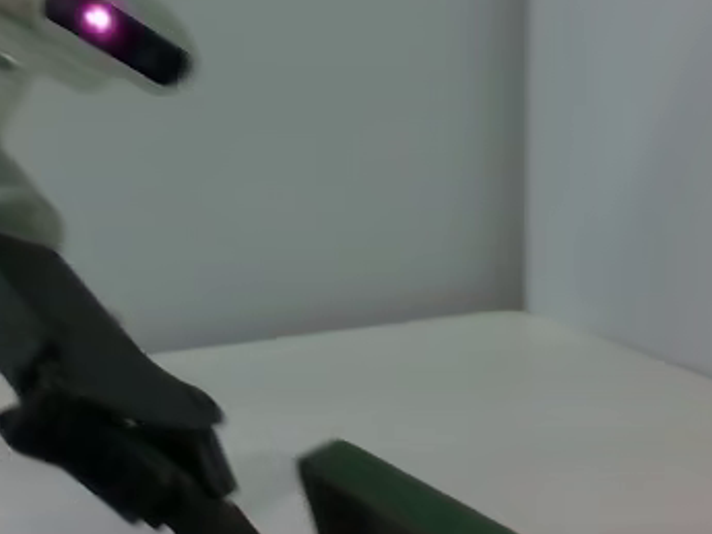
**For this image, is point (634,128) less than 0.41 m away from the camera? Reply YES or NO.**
NO

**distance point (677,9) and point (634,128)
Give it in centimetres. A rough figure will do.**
8 cm

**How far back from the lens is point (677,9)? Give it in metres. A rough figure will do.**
0.70 m

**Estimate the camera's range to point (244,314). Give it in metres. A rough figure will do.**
0.84 m

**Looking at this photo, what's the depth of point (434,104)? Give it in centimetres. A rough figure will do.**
85 cm

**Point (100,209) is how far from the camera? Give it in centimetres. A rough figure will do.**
77 cm

